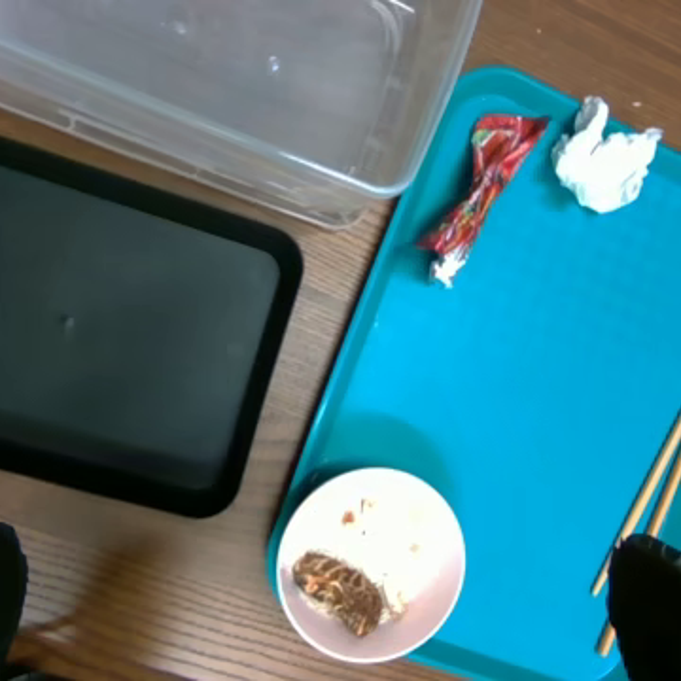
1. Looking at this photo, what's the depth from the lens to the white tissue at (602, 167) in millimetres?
approximately 429mm
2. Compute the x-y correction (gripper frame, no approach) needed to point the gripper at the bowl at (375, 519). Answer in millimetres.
right by 38mm, down by 215mm
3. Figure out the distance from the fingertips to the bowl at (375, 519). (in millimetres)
approximately 330mm
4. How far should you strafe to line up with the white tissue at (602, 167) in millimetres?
right by 198mm
